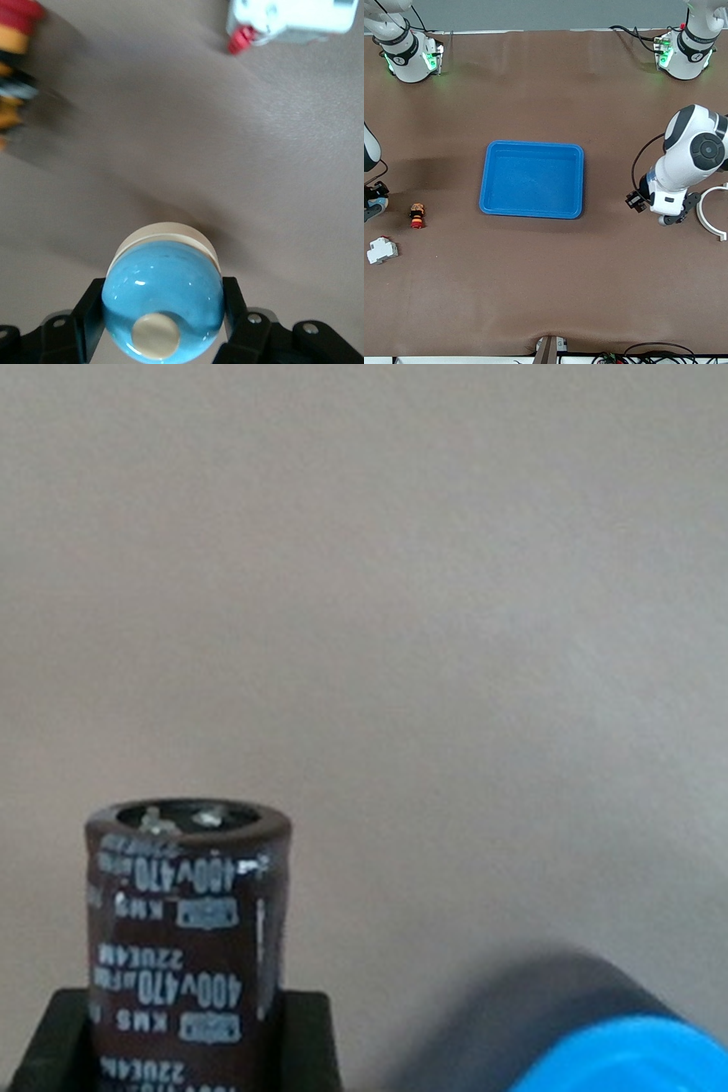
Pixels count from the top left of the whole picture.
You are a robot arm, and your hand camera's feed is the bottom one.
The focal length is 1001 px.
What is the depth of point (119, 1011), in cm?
13.4
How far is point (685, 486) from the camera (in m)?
0.281
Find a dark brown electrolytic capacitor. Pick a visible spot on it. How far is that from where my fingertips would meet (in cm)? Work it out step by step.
Where the fingertips would meet: pixel (188, 1083), depth ≈ 16.4 cm
Dark brown electrolytic capacitor: pixel (181, 967), depth ≈ 13.0 cm
Ahead = object depth - fingertip depth = 13.0 - 16.4 = -3.4 cm
Right of the fingertips ≈ 0.1 cm
Down from the fingertips ≈ -2.8 cm
Total distance = √(ahead² + right² + down²) = √((-3.4)² + 0.1² + (-2.8)²) = 4.4 cm
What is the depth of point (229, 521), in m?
0.272
